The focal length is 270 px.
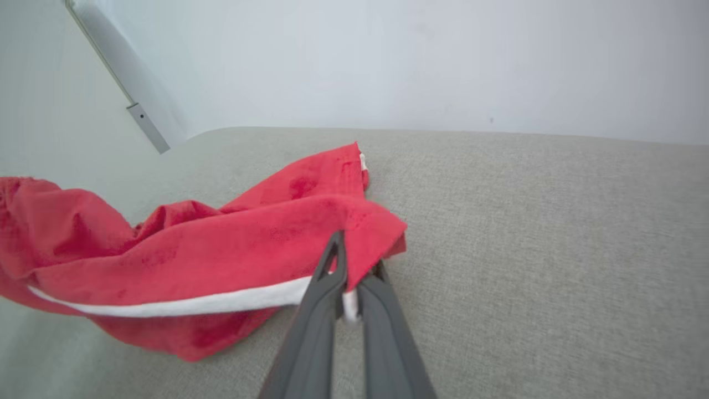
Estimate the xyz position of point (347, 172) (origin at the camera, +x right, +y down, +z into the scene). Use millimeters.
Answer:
(-5, -24, 246)

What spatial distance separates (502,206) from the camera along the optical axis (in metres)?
0.215

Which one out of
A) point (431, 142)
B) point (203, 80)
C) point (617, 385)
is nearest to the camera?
point (617, 385)

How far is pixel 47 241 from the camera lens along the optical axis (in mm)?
151

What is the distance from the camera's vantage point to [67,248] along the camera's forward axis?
152 mm

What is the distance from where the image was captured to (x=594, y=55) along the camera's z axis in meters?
0.407

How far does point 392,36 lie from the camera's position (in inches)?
20.74

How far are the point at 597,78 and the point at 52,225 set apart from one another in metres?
0.664

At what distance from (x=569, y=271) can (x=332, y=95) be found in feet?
2.047

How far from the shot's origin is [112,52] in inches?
35.46

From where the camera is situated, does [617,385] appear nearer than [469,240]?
Yes

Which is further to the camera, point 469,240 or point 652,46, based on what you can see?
point 652,46

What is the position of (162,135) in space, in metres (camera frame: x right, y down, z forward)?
(-0.791, -0.263, 1.131)

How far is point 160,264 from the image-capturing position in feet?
0.439

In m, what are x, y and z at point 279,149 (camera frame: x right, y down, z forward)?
(-0.100, -0.068, 0.378)

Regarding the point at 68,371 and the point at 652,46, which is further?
the point at 652,46

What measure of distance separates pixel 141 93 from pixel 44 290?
1183 millimetres

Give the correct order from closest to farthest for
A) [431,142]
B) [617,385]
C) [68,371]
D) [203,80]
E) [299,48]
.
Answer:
[617,385]
[68,371]
[431,142]
[299,48]
[203,80]

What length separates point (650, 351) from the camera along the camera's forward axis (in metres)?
0.128

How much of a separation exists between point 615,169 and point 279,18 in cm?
66.5

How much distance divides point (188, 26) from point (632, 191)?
3.257 feet

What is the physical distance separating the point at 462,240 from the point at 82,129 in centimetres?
115.2

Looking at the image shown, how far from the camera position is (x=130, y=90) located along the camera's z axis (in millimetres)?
1014
